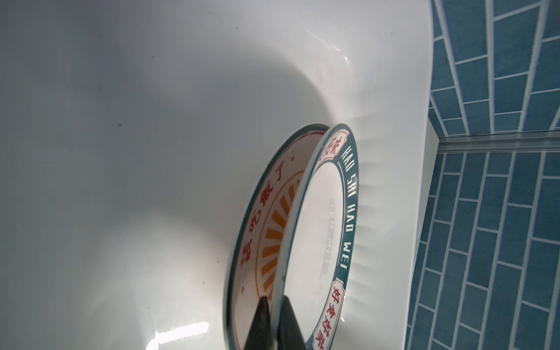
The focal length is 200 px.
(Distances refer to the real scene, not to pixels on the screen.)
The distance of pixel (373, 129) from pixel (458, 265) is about 54 centimetres.
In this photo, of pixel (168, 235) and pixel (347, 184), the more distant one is pixel (347, 184).
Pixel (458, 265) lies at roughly 49 centimetres from the camera.
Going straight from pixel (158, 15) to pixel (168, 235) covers 10 centimetres.
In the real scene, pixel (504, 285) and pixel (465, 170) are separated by 26 centimetres, point to point.
